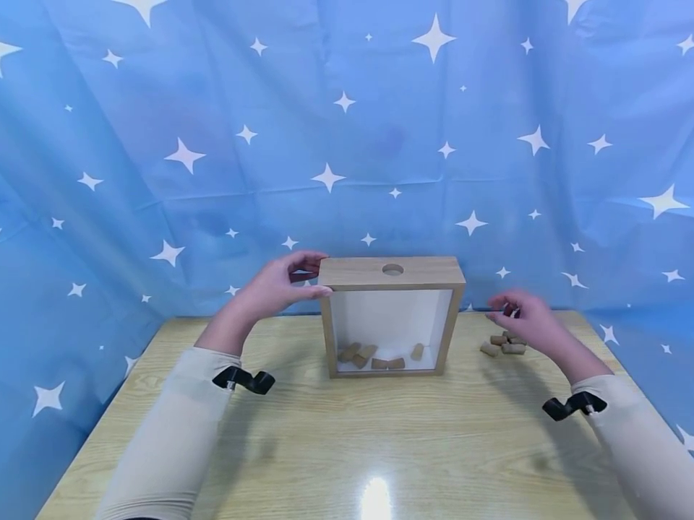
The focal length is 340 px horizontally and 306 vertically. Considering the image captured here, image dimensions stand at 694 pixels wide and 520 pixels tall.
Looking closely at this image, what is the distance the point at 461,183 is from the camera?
0.635m

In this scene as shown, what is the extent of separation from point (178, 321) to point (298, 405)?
38.7cm

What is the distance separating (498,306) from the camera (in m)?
0.593

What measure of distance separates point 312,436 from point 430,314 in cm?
31.4

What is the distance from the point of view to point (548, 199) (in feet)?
2.007

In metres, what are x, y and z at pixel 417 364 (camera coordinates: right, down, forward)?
(0.140, 0.231, 0.667)

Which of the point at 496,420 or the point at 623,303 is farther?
the point at 623,303

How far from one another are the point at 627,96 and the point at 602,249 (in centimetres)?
30.0

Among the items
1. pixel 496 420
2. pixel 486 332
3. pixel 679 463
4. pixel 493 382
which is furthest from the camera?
pixel 486 332

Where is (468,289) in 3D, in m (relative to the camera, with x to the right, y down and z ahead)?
(0.288, 0.077, 0.782)

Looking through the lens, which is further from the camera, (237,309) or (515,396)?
(515,396)

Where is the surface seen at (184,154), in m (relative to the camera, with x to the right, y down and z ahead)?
(-0.267, -0.194, 0.595)

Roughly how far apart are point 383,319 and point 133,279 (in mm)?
487

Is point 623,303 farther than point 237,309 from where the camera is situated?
Yes

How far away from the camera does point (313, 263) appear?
0.577 m

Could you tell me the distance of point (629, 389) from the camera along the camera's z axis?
42.6 cm

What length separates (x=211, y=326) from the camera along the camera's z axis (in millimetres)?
475

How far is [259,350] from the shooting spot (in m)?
0.742

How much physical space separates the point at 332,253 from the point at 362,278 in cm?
22.1

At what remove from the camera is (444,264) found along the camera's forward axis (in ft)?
1.766

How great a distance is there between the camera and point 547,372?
2.130ft

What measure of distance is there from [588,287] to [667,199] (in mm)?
267

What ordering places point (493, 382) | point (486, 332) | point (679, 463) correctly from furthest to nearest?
point (486, 332) > point (493, 382) > point (679, 463)
